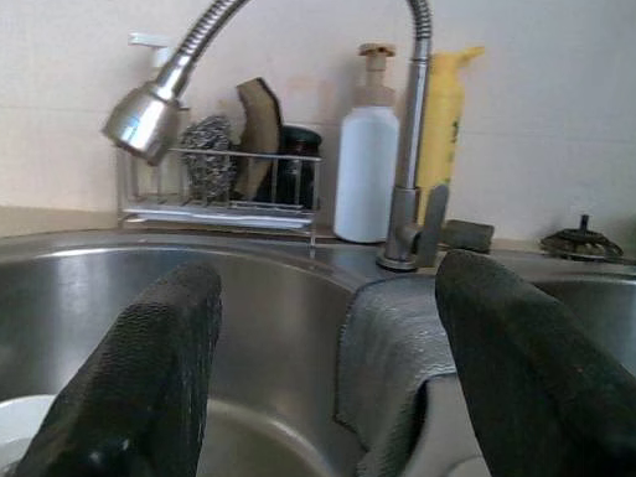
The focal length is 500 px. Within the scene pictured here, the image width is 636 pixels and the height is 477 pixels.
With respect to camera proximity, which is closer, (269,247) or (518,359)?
(518,359)

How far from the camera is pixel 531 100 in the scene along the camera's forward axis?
0.54 meters

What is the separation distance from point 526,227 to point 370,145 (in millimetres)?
214

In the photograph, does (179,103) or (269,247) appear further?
(269,247)

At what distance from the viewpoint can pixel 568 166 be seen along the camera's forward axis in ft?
1.82

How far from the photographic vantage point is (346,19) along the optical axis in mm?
517

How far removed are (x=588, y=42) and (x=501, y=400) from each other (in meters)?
0.56

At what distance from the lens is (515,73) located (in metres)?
0.53

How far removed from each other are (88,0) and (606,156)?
1.876 feet

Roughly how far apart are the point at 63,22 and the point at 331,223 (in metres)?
0.35

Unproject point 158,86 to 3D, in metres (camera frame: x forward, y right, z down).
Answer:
(0.297, -0.097, -0.092)

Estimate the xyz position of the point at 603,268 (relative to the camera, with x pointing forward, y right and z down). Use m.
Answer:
(0.508, 0.278, 0.029)

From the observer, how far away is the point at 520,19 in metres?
0.52

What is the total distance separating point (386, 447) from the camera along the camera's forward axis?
297 mm

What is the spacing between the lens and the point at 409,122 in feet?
1.42

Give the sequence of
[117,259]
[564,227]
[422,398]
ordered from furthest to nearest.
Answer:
[564,227] > [117,259] > [422,398]

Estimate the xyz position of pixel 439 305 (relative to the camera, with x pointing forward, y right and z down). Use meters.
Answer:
(0.105, 0.025, 0.014)

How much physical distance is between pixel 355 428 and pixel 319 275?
0.13 metres

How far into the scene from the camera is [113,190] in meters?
0.55

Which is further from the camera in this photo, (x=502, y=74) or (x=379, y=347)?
(x=502, y=74)

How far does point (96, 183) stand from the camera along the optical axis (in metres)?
0.55

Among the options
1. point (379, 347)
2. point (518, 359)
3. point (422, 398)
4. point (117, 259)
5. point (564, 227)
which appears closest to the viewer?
point (518, 359)

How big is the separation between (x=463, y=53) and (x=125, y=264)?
1.281ft
